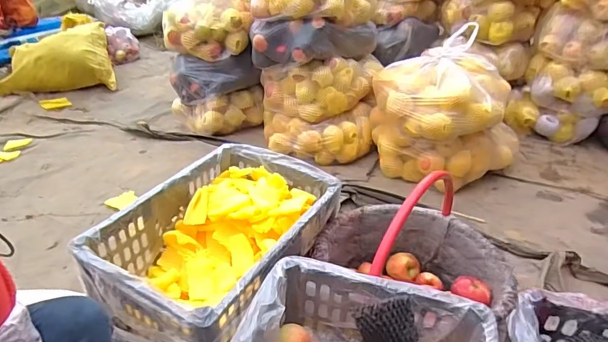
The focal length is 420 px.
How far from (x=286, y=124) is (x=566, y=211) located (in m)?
0.977

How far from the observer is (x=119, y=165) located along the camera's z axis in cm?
153.3

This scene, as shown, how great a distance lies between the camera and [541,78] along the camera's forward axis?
5.873 feet

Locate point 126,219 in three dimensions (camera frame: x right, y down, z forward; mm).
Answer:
(-379, 102, 857)

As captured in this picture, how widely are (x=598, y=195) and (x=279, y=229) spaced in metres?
1.251

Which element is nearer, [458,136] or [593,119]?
[458,136]

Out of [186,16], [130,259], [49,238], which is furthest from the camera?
[186,16]

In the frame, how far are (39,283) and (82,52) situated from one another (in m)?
1.456

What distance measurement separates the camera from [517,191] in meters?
1.504

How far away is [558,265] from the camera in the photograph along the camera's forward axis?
3.686ft

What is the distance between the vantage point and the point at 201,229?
3.216ft

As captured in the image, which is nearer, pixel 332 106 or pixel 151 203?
pixel 151 203

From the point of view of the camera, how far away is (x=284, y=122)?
5.393 ft

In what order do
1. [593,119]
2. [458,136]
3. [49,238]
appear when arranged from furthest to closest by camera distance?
[593,119] > [458,136] > [49,238]

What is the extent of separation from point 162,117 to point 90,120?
37.8 cm

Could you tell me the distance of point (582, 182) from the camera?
5.283ft

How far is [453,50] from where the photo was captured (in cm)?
155.9

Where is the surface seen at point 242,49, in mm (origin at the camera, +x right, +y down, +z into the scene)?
(-247, -482, 1640)

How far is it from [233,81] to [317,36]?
421 mm

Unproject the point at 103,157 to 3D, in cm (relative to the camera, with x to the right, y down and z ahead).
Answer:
(-79.6, -5.3, 158.5)

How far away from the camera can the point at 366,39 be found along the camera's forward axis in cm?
160.3

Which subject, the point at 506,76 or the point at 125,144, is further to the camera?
the point at 506,76

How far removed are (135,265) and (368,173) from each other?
925 millimetres
